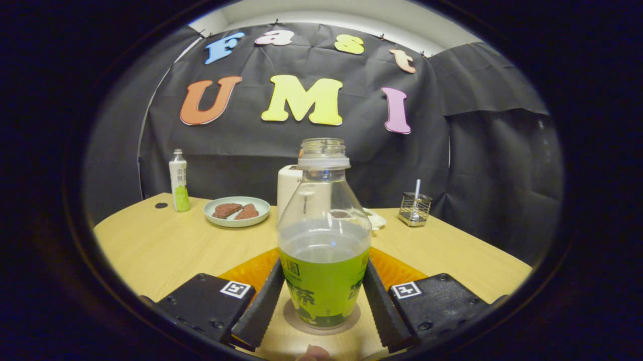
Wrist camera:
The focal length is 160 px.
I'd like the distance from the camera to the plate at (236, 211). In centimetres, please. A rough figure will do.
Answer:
42cm, roughly.
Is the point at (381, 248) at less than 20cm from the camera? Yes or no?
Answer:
no
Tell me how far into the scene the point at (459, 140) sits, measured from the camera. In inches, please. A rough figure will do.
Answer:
28in.
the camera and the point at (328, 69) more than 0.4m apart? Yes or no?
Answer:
yes
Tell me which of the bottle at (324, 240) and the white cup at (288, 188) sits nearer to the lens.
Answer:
Looks like the bottle.
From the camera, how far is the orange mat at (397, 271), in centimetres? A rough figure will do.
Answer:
I'd say 9cm.
